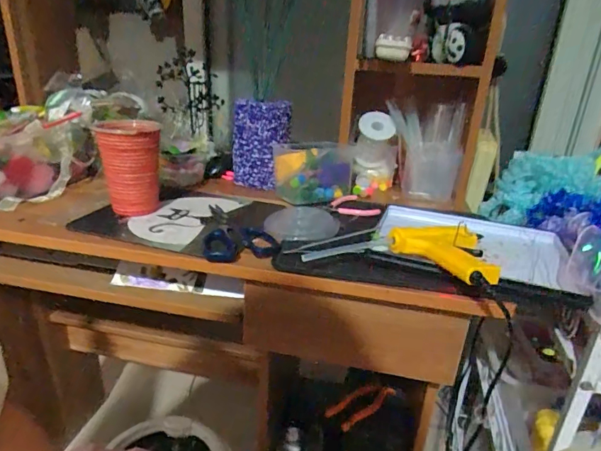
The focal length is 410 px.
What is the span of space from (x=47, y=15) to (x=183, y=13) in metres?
0.28

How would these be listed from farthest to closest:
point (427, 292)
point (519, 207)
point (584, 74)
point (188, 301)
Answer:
point (584, 74) > point (519, 207) > point (188, 301) > point (427, 292)

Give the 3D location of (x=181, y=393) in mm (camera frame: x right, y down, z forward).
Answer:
(-360, 508, 1246)

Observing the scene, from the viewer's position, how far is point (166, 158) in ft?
2.35

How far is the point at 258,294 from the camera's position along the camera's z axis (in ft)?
1.72

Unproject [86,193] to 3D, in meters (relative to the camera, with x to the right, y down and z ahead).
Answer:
(-0.342, -0.052, 0.662)

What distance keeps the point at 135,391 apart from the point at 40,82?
0.88m

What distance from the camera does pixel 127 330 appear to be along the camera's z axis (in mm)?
916

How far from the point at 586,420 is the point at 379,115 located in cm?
52.8

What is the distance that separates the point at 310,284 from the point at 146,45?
0.64m

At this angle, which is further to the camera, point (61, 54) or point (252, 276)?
point (61, 54)

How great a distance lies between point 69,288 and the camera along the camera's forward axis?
1.988 ft

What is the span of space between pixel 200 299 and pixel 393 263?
0.28 metres

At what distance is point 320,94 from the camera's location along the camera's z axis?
763 millimetres

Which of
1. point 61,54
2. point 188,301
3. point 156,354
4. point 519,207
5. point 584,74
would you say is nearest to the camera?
point 188,301

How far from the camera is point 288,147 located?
0.71 meters

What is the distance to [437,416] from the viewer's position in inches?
44.65

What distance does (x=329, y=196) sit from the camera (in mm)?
678

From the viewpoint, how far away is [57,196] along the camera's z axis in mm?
630

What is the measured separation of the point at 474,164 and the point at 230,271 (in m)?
0.49

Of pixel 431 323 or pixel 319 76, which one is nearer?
pixel 431 323

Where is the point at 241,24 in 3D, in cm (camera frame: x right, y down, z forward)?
(-10.9, -36.9, 75.9)
